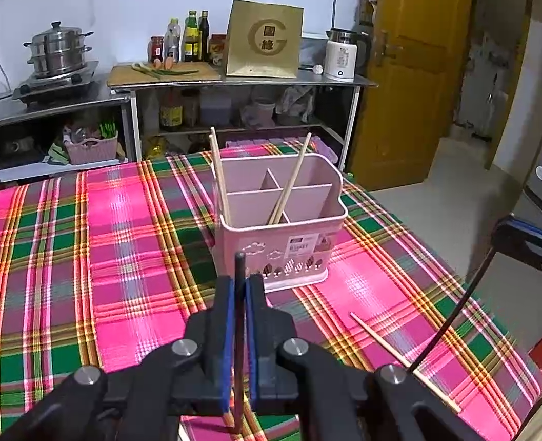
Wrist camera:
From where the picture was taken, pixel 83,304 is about 32.9 centimetres away.
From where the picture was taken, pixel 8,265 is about 34.2 centimetres away.
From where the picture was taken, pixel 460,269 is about 147.0 centimetres away.
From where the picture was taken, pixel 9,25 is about 88.1 centimetres away.
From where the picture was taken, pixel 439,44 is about 145.2 centimetres away.
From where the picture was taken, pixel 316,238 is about 36.2 centimetres away.
